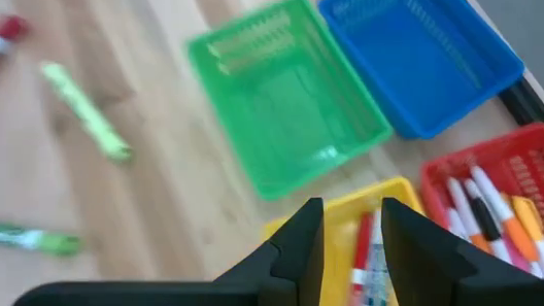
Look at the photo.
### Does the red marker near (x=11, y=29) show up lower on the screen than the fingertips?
No.

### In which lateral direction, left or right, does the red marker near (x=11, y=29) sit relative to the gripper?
Left, that's it.

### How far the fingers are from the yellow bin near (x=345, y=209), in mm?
It measures 155 millimetres.

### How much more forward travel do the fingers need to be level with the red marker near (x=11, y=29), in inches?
About 10.1 inches.

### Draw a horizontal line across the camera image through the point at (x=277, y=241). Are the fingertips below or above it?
The fingertips appear above the point at (x=277, y=241) in the camera image.

